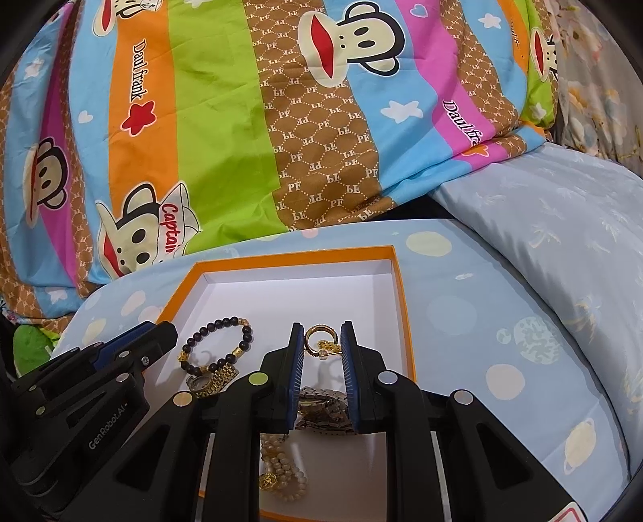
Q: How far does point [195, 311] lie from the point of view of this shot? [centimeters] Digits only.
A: 23.1
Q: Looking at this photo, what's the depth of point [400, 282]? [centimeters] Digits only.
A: 18.0
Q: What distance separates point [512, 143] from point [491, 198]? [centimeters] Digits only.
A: 24.3
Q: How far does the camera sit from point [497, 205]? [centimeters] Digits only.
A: 22.6
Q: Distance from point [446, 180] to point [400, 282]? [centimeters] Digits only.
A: 20.3
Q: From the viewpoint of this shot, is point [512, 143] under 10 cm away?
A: No.
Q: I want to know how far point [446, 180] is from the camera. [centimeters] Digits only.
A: 29.1
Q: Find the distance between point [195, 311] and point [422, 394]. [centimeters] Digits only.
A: 23.1
